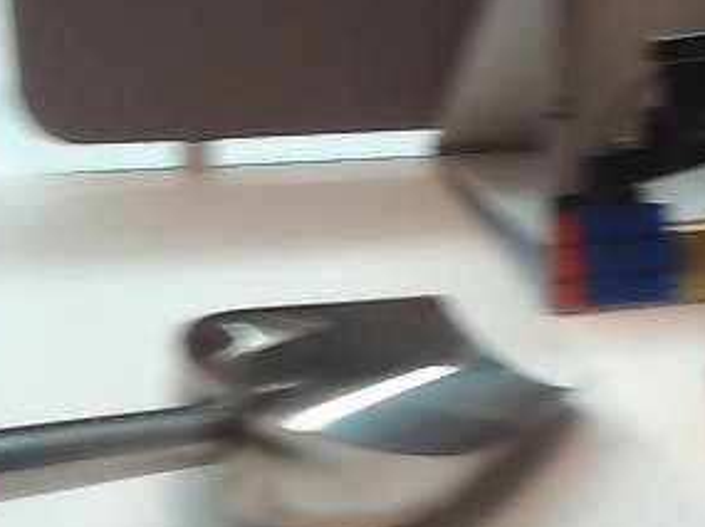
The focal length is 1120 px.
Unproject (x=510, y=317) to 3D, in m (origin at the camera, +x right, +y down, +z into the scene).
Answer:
(0.073, 0.025, 0.517)

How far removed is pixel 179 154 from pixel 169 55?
70 millimetres

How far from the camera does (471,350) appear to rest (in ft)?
1.548

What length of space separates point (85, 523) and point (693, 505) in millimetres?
210

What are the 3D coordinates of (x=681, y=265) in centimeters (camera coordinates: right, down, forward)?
(15.8, 0.1, 53.4)

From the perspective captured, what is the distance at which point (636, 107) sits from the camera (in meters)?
0.513

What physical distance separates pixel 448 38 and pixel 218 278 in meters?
0.223

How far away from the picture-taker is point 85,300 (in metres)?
0.530

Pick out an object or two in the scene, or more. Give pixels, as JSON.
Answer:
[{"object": "metal scoop", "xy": [315, 426]}]

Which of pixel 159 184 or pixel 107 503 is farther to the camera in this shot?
pixel 159 184

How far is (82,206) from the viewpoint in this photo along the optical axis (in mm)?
635

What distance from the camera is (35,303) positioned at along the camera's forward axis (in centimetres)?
52.7

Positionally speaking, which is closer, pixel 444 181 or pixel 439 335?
pixel 439 335

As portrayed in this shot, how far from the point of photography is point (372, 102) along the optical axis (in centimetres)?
68.2

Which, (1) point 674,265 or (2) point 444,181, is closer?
(1) point 674,265

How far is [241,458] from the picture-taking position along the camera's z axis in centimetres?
33.9

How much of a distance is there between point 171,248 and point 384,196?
0.134 meters

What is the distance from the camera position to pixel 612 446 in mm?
423
